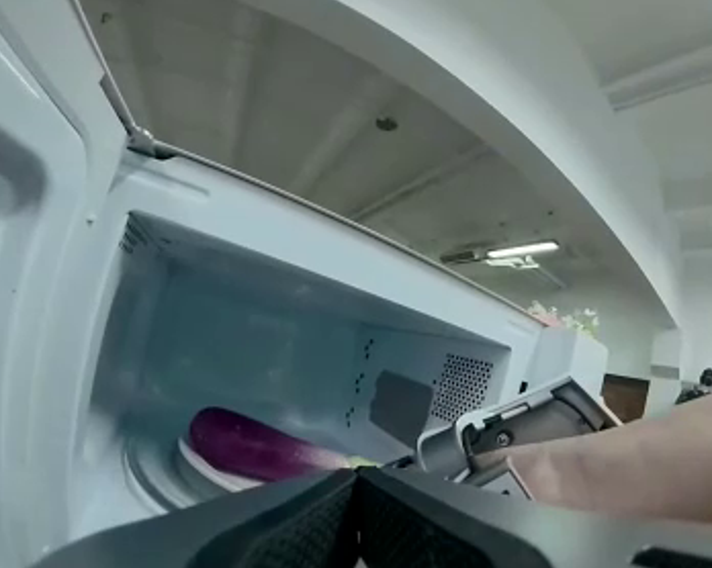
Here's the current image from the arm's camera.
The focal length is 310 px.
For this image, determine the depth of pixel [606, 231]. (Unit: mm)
1852 mm
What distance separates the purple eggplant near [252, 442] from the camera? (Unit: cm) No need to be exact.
22 cm
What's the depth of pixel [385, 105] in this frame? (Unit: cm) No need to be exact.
278 cm
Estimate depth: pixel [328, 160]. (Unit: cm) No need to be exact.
405 cm
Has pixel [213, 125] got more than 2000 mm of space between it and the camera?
Yes
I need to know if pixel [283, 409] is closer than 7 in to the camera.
No
